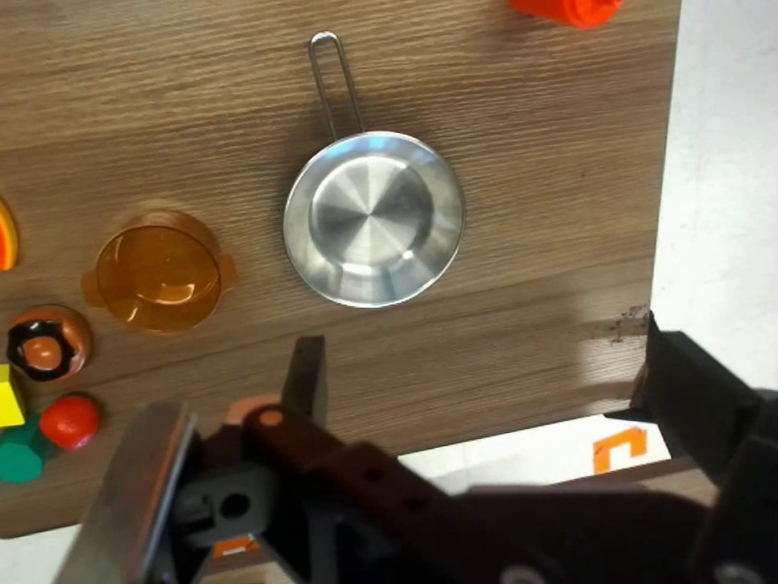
1. How far off is the green block at 21,453 from whoever took this picture?
46.5cm
2. Planning a pinch grasp: is the green block at 21,453 narrower than the 2cm finger gap? Reply YES or NO.
NO
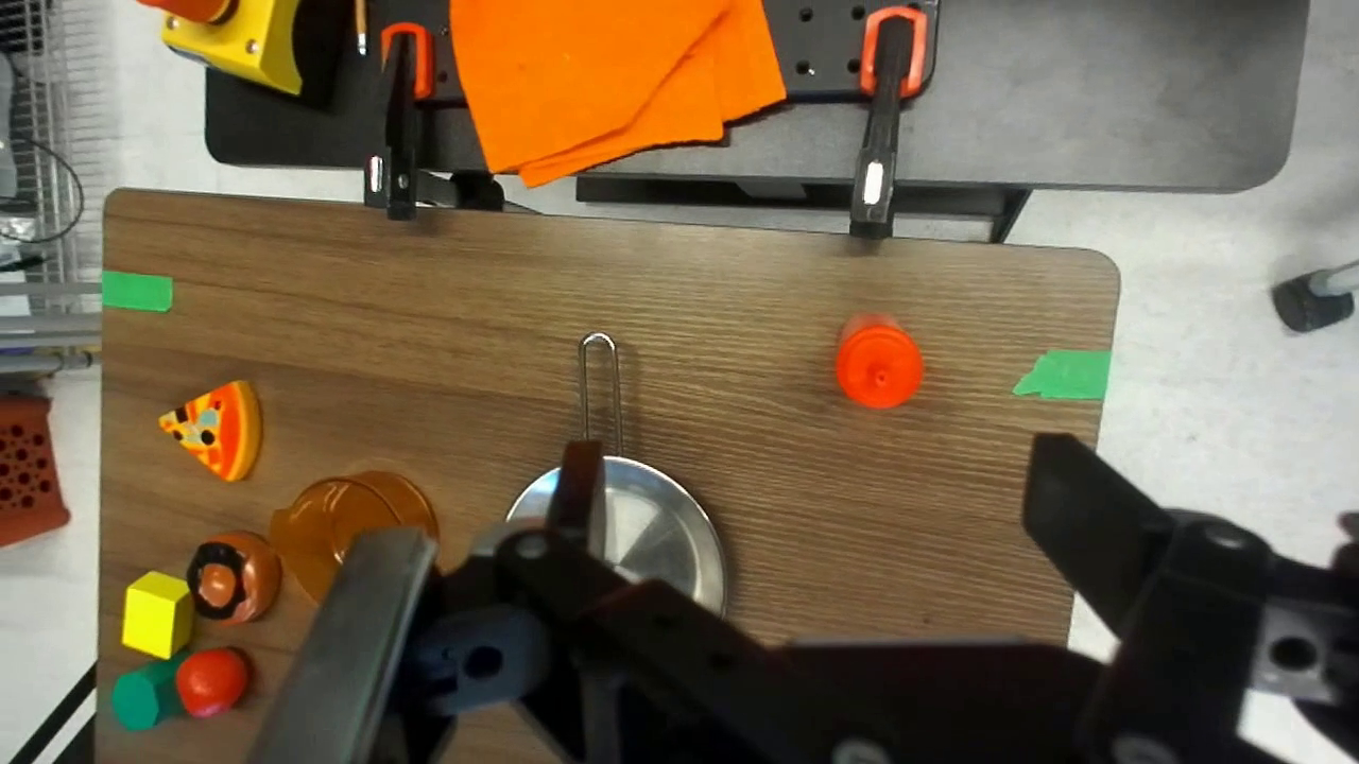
3. How far off is the toy pizza slice at 214,422 from whoever took this picture?
49.9cm
4. Planning a pinch grasp: is the yellow block at 157,606 narrower than the 10cm finger gap? Reply YES or NO.
YES
